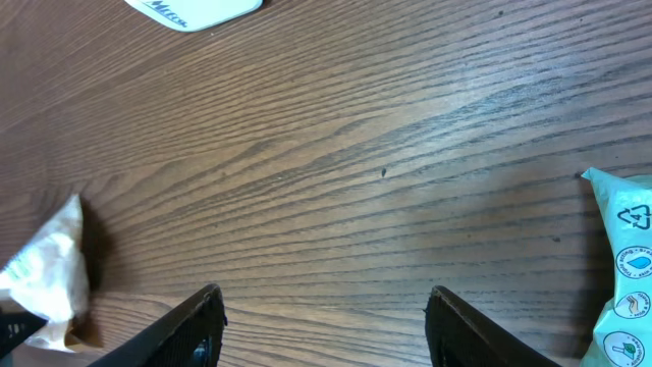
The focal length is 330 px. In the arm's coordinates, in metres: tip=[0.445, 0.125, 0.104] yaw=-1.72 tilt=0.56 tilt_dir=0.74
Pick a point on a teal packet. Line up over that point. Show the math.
Teal packet: at (621, 342)
Spot straight below the gripper: (405, 227)
Error right in the picture ~ 0.090 m
Error up in the picture ~ -0.028 m
Picture right, in the arm's axes = (cos(yaw), sin(yaw)) = (cos(-1.72), sin(-1.72)) = (-0.149, -0.989)
Picture up, in the arm's axes = (-sin(yaw), cos(yaw)) = (0.989, -0.149)
Move = error right * picture right + error up * picture up = 0.090 * (-0.149, -0.989) + (-0.028) * (0.989, -0.149) = (-0.041, -0.085) m
Goal = tip + move = (0.445, 0.125) + (-0.041, -0.085) = (0.404, 0.040) m
Distance to move = sqrt((-0.041)**2 + (-0.085)**2) = 0.094 m
Already lined up (within 0.02 m)? 0.094 >= 0.02, so no
